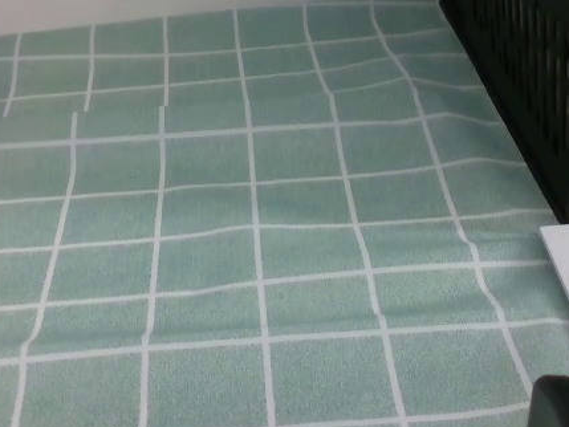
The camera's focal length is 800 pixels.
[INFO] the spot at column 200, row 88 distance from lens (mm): 522
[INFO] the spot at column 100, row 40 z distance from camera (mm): 578
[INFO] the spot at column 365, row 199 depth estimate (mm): 419
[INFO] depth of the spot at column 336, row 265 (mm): 378
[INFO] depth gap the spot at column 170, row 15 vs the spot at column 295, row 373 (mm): 271
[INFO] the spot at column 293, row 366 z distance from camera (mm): 330
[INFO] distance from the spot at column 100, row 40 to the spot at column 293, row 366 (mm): 338
